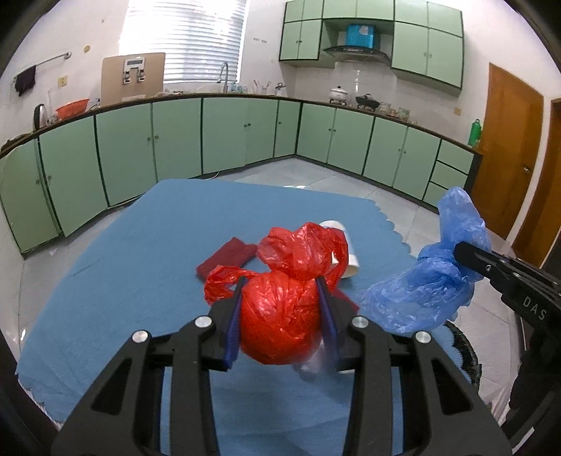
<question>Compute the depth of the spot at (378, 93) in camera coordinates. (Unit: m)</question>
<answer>2.12 m.</answer>
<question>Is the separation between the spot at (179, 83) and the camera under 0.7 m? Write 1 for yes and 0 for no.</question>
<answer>0</answer>
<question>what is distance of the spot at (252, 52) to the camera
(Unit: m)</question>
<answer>1.96 m.</answer>
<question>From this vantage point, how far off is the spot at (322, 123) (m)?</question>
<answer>2.26 m.</answer>
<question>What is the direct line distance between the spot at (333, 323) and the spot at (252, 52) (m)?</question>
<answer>2.94 m.</answer>
